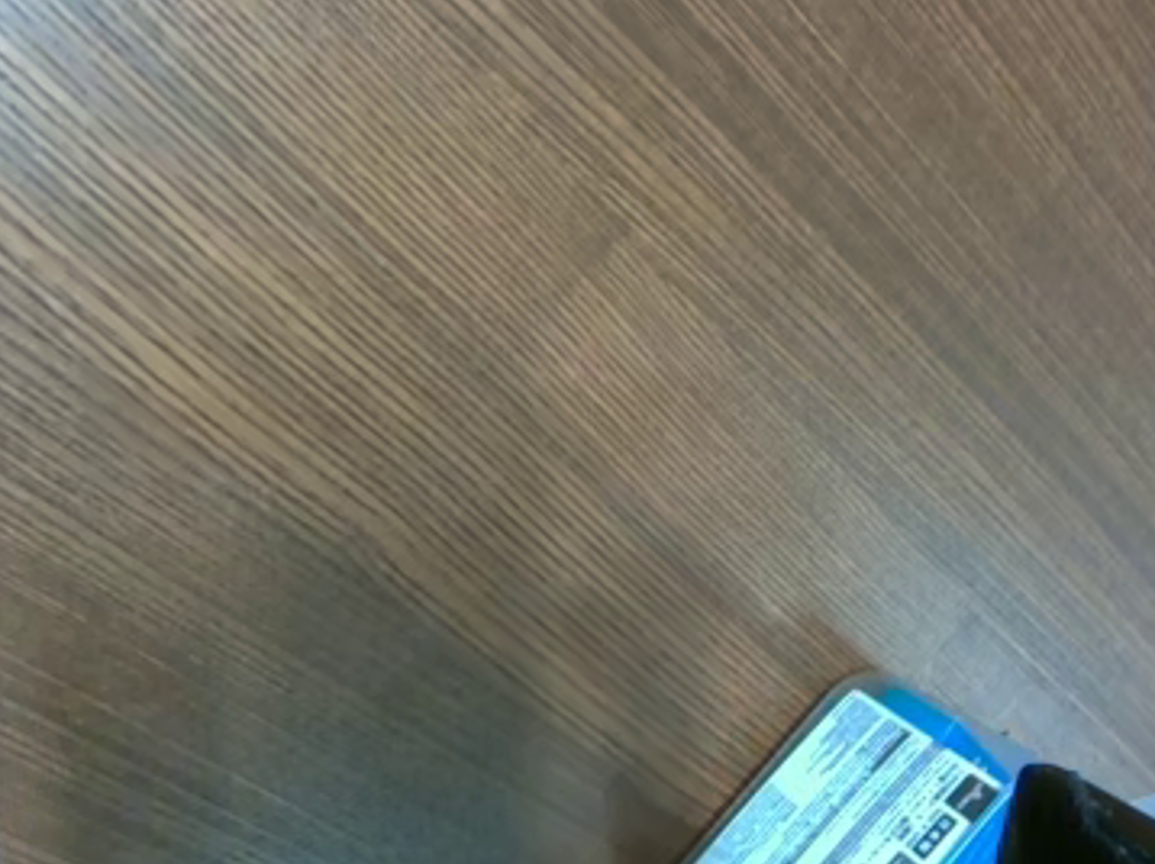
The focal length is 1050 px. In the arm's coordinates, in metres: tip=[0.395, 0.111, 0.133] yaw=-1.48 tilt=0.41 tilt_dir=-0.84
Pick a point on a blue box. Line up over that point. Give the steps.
Blue box: pixel (840, 852)
Spot straight below the gripper: (277, 465)
Offset right in the image: about 0.135 m
Offset up in the image: about -0.104 m
Image right, in the arm's axes = (cos(yaw), sin(yaw)) = (cos(-1.48), sin(-1.48)) = (0.091, -0.996)
Image up, in the arm's axes = (-sin(yaw), cos(yaw)) = (0.996, 0.091)
Move = offset right * image right + offset up * image up = 0.135 * (0.091, -0.996) + (-0.104) * (0.996, 0.091) = (-0.091, -0.144) m
New position = tip + move = (0.395, 0.111) + (-0.091, -0.144) = (0.304, -0.033) m
Length of the move = sqrt((-0.091)^2 + (-0.144)^2) = 0.170 m
Lined up already (within 0.02 m)? 0.170 >= 0.02, so no
